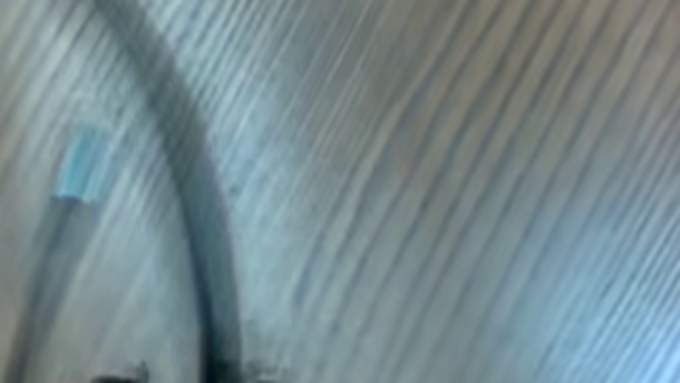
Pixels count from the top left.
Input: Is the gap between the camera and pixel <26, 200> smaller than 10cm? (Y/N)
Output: N
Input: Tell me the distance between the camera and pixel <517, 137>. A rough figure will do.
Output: Pixel <517, 137> appears at a camera distance of 35cm.
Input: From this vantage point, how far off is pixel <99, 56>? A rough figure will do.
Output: The camera sees pixel <99, 56> at a depth of 33cm.
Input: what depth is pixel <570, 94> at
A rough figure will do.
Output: Looking through the camera, pixel <570, 94> is about 34cm away.
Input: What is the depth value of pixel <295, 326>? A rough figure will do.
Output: Pixel <295, 326> is at a depth of 35cm.
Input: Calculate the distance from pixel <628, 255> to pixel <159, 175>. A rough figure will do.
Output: Measured in 3D, the distance from pixel <628, 255> to pixel <159, 175> is 19cm.
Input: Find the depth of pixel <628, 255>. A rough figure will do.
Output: The estimated depth of pixel <628, 255> from the camera is 35cm.
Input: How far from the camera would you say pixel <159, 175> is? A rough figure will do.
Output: The photo places pixel <159, 175> at a depth of 34cm.
